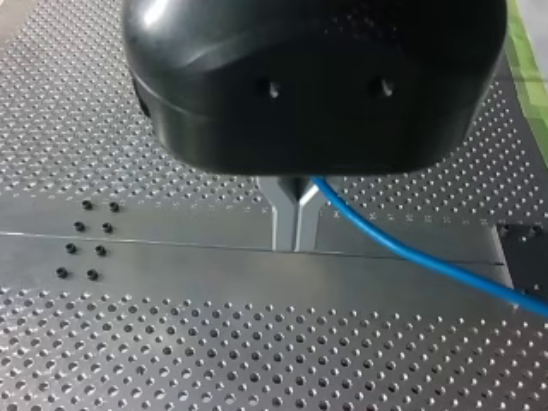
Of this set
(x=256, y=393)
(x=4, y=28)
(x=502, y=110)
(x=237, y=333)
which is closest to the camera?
(x=256, y=393)

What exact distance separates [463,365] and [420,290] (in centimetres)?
8.1

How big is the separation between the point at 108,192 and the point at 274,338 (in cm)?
25.7

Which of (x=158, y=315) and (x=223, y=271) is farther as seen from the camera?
(x=223, y=271)

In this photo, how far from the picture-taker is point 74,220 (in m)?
0.558

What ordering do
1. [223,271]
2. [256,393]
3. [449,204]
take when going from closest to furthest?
[256,393] < [223,271] < [449,204]

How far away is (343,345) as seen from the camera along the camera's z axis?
483 mm

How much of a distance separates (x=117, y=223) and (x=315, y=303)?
0.754 ft

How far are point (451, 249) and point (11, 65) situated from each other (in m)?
0.638

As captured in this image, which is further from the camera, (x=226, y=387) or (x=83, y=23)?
(x=83, y=23)

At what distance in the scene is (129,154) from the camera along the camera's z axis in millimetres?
628

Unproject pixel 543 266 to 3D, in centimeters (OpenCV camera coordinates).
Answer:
(27.4, 6.2, 54.0)

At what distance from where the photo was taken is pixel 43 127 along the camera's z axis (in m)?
0.654

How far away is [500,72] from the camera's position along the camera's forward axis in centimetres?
76.6

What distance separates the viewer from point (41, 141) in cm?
63.8

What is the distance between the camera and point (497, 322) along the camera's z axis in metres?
0.499

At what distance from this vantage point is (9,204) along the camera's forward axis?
22.38 inches

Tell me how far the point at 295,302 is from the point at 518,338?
0.207m

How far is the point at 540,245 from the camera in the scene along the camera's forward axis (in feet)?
1.826

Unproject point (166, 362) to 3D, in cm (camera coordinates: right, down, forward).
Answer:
(-9.5, 13.9, 45.6)

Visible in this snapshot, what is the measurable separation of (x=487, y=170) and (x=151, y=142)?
40.8cm

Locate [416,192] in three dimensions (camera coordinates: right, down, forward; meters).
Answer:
(0.164, -0.015, 0.606)

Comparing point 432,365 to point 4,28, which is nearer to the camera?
point 432,365
